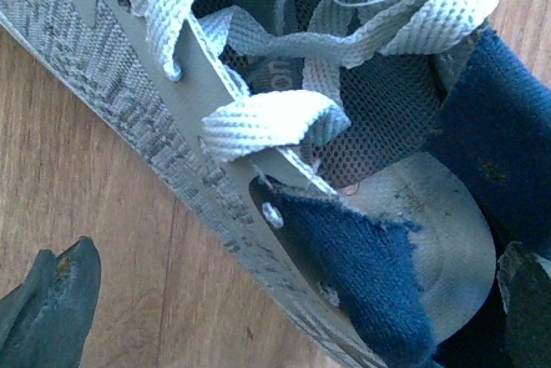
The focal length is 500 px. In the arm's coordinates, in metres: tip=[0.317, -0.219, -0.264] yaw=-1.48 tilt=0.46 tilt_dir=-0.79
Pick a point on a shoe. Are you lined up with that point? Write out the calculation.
Shoe: at (429, 170)
Spot straight below the gripper: (295, 254)
Gap right in the picture ≈ 0.063 m
Gap up in the picture ≈ 0.003 m
Picture right, in the arm's axes = (cos(yaw), sin(yaw)) = (cos(-1.48), sin(-1.48)) = (0.091, -0.996)
Picture up, in the arm's axes = (-sin(yaw), cos(yaw)) = (0.996, 0.091)
Move = gap right × picture right + gap up × picture up = 0.063 × (0.091, -0.996) + 0.003 × (0.996, 0.091) = (0.009, -0.062) m
New position = tip + move = (0.317, -0.219) + (0.009, -0.062) = (0.326, -0.281) m
Distance to move = √(0.009² + (-0.062)²) = 0.063 m
Lined up (within 0.02 m)? 0.063 ≥ 0.02, so no
